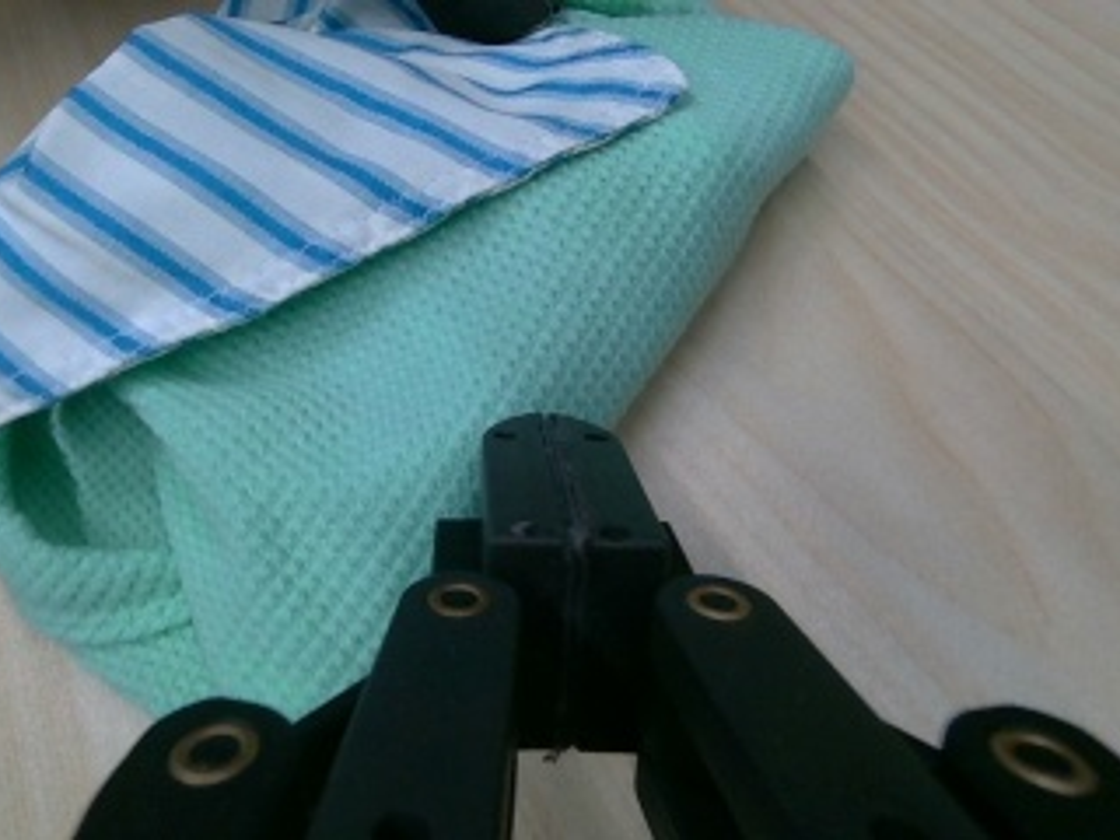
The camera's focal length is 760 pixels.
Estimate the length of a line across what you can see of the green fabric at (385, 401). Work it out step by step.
Actual span ≈ 16.7 cm
Edge pixels: (58, 635), (849, 69)
Span in the image = sqrt((849 - 58)^2 + (635 - 69)^2) = 973 px
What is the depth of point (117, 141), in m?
0.117
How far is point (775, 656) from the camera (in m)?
0.062
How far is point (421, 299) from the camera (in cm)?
11.7
